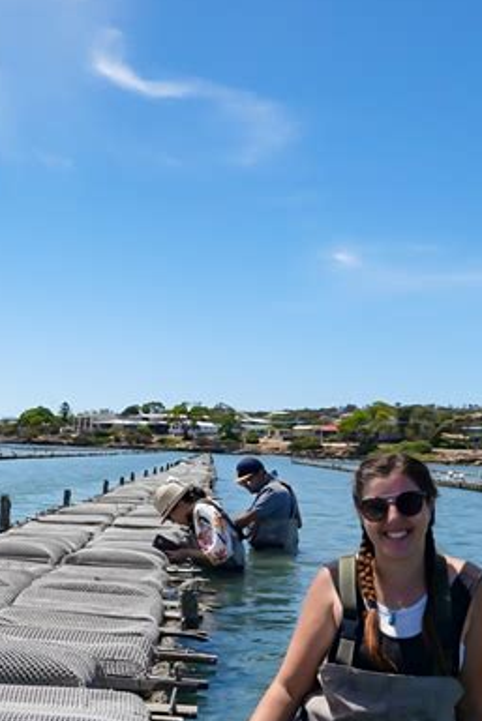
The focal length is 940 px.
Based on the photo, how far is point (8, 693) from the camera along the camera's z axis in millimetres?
5948

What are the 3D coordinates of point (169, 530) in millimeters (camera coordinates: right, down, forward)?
(-1238, 2995, 16041)

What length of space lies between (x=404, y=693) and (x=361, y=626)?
360 millimetres

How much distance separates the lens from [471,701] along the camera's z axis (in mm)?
4097

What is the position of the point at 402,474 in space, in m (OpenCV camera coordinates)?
(0.68, 0.49, 3.95)

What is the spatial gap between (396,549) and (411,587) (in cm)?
26

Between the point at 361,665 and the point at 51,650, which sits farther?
the point at 51,650

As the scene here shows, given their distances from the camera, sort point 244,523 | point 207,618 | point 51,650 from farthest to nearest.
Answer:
1. point 244,523
2. point 207,618
3. point 51,650

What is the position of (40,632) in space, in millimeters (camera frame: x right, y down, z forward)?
(-1750, 2380, 7884)

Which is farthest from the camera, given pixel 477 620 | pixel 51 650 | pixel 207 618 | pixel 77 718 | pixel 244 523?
pixel 244 523

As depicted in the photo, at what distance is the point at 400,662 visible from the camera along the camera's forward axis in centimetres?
412

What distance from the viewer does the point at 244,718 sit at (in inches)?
316

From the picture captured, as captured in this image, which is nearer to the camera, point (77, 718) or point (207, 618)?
point (77, 718)

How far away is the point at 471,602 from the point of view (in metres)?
4.04

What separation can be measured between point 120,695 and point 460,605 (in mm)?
3096

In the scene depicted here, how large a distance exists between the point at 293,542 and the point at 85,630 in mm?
10469

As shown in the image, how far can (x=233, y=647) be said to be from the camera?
36.2 ft

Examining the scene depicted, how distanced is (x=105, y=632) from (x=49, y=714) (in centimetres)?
278

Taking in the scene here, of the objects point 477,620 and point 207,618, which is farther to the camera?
point 207,618

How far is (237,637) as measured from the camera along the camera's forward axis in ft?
37.9

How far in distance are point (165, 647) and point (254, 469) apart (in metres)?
5.95

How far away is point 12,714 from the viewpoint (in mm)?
5383

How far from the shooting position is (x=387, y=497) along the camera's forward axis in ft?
12.9
